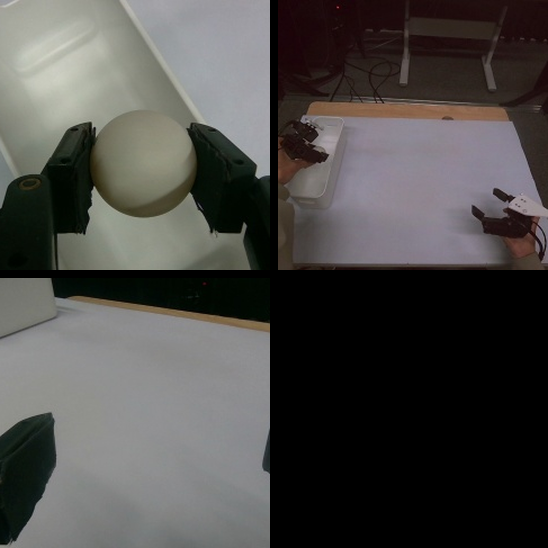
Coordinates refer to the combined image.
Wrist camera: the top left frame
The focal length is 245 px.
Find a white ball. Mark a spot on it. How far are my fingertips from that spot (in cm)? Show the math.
Where the fingertips would meet: pixel (139, 151), depth ≈ 11.4 cm
White ball: pixel (142, 163), depth ≈ 8.6 cm
Forward = object depth - fingertip depth = 8.6 - 11.4 = -2.8 cm
Right of the fingertips ≈ -0.1 cm
Down from the fingertips ≈ 0.3 cm
Total distance = √(forward² + right² + down²) = √((-2.8)² + (-0.1)² + 0.3²) = 2.8 cm
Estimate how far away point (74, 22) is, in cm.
22.6
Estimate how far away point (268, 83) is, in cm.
21.0
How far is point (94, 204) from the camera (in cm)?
21.1
